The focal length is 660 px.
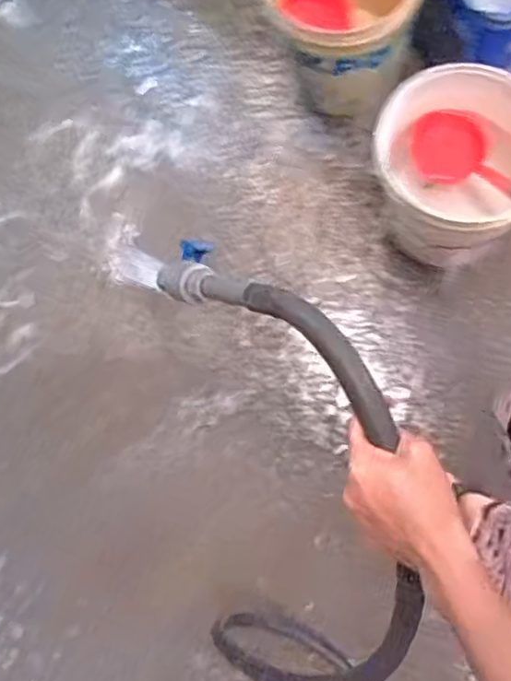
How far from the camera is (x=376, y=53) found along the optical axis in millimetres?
1172

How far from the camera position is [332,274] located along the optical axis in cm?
137.2

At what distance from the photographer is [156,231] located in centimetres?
141.3

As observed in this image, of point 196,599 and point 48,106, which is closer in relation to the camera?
point 196,599

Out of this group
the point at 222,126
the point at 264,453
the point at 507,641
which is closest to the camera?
the point at 507,641

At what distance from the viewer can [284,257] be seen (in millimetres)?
1401

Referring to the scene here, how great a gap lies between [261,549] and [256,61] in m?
1.060

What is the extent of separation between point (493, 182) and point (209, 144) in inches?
25.53

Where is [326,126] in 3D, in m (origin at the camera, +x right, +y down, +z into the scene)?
(0.166, -0.496, 1.452)

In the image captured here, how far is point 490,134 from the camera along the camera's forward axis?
1.138 meters

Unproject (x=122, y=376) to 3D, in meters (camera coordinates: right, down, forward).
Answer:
(-0.268, 0.063, 1.432)

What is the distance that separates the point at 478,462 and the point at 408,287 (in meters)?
0.369

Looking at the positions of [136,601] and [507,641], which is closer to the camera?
[507,641]

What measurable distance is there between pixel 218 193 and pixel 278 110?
244 mm

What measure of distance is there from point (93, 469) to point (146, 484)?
0.119m

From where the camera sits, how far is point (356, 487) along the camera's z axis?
46.9cm

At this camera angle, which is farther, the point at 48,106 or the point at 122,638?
the point at 48,106

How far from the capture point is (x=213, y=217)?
56.58 inches

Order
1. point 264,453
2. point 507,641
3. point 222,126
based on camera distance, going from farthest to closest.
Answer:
point 222,126, point 264,453, point 507,641

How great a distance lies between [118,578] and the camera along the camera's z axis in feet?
4.462

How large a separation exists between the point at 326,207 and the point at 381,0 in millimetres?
486

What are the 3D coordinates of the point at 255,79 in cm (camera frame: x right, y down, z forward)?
(0.3, -61.6, 148.4)

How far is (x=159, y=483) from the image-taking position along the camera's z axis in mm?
1370
